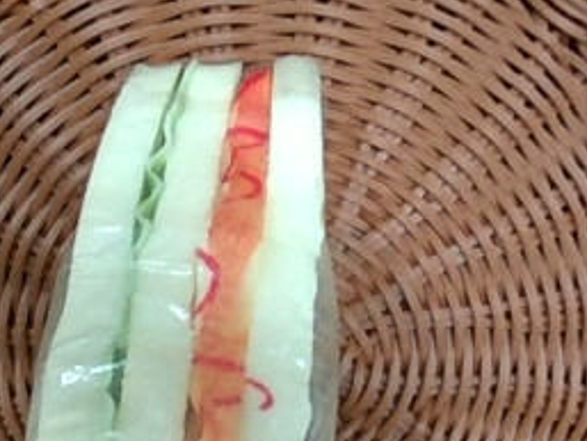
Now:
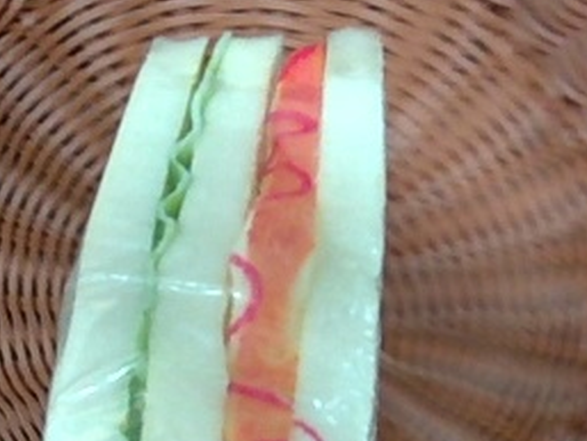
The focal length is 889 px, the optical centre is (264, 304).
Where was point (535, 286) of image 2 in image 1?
[584, 354]
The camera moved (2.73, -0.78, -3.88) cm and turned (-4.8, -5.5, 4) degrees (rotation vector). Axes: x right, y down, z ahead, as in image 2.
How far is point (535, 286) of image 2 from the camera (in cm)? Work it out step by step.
In image 1: (584, 354)
Lens distortion: small
Without the rotation = (584, 354) rotated by (4.8, 5.5, -4) degrees = (684, 254)
Parallax in x = 684 - 535 = 149 px
Pixels from centre = 684 - 264 = 420 px
Depth = (focal length * move right - pixels from centre * move ahead) / parallax = (889 * 2.73 - 420 * (-3.88)) / 149 = (2426.97 - (-1629.6)) / 149 = 4056.57 / 149 = 27.2 cm
